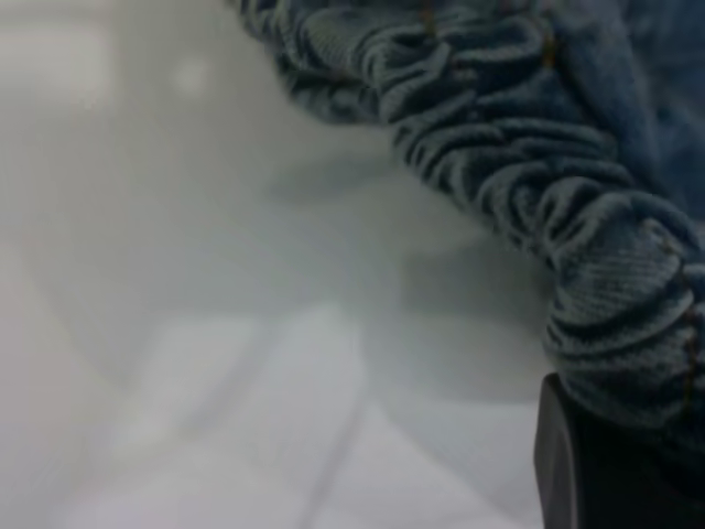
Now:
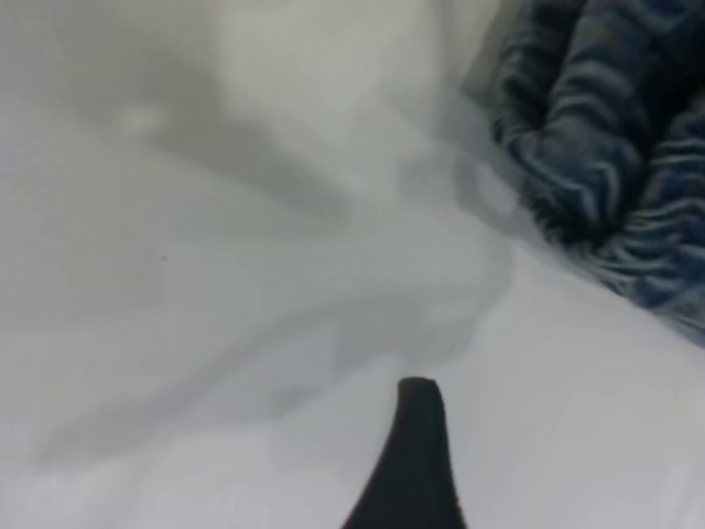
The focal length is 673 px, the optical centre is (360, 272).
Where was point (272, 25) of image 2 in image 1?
out of view
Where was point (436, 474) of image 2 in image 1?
on the gripper
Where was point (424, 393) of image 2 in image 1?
on the gripper
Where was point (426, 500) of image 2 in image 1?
on the gripper
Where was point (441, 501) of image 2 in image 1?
on the gripper
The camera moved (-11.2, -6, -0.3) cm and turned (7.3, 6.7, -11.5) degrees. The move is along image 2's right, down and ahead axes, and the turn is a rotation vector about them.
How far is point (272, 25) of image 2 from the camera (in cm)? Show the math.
In image 1: out of view, so can't triangulate
Estimated depth ≈ 22.4 cm
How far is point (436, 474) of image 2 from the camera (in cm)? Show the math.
In image 1: it moves with the camera, so can't triangulate
Estimated depth ≈ 9.7 cm
